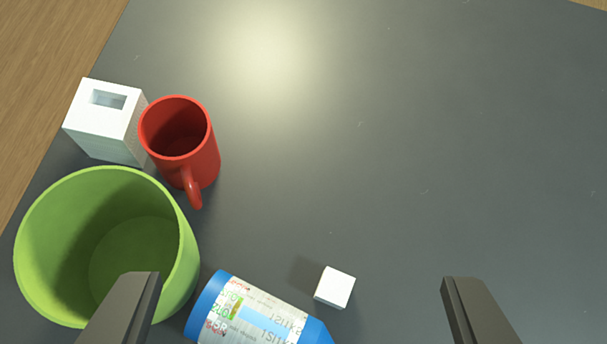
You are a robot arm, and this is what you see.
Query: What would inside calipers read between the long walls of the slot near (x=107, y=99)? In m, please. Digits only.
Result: 0.02
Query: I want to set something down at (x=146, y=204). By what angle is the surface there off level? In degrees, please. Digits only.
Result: 86
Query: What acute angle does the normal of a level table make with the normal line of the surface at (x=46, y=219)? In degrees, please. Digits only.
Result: 89
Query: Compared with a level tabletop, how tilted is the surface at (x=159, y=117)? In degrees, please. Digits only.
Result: 90
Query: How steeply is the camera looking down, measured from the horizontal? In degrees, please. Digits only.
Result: 70
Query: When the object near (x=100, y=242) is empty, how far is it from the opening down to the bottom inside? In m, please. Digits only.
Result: 0.13
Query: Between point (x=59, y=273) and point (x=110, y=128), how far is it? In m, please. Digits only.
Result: 0.14
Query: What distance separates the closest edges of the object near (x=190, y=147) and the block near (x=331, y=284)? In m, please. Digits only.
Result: 0.14
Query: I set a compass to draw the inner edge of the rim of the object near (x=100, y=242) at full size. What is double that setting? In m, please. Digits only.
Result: 0.12
